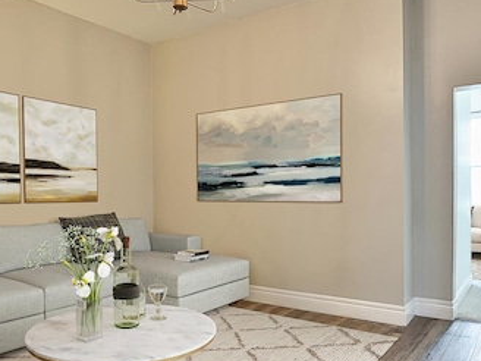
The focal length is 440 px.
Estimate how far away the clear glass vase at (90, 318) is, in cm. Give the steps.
Edges: (89, 297), (89, 341)
Actual span ≈ 21.1 cm
Span in the image = 341 − 297 = 44 px
Distance = focal length × actual span / span in the image = 440 × 21.1 / 44 = 211.0 cm
